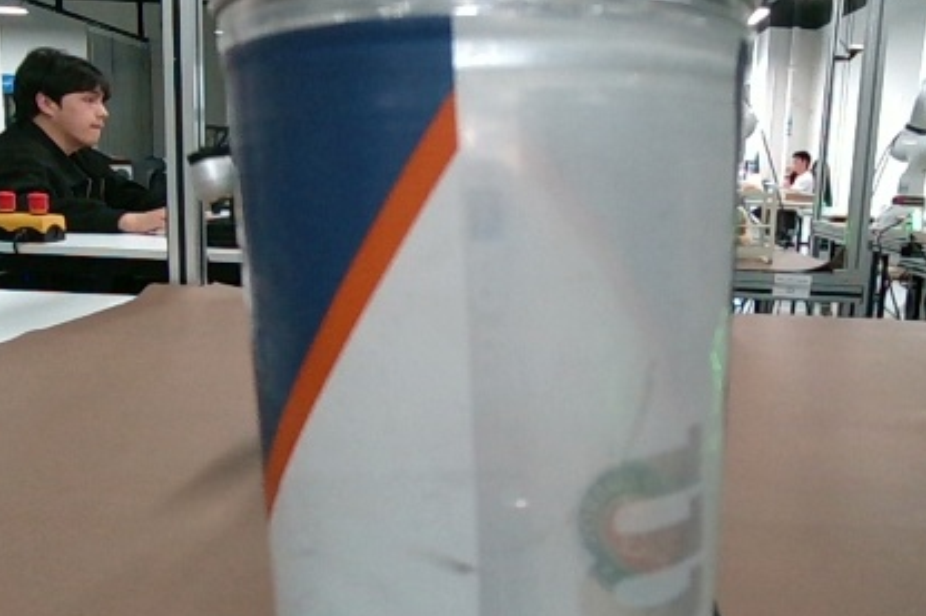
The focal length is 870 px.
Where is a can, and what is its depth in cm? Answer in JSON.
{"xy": [486, 118], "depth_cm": 8.8}
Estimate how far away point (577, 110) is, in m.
0.089
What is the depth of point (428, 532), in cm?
9.7
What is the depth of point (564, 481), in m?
0.097
